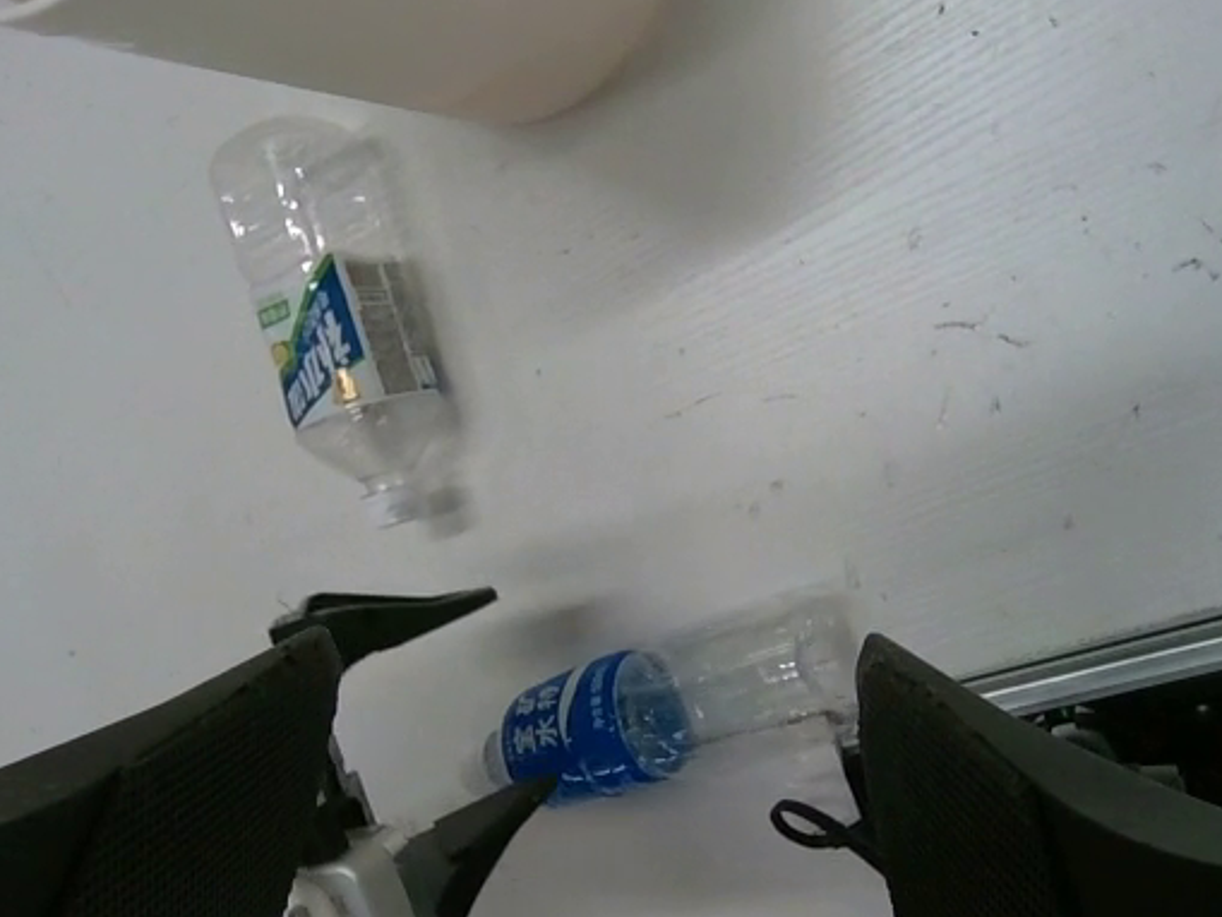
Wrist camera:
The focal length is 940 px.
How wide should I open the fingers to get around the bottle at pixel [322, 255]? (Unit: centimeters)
approximately 7.9 cm
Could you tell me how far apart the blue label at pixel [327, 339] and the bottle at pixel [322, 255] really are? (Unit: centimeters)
approximately 4.3 cm
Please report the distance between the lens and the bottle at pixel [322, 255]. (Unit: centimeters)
approximately 44.7 cm
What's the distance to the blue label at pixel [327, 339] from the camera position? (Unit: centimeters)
approximately 43.9 cm
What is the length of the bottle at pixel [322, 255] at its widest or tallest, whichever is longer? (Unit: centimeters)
approximately 20.9 cm
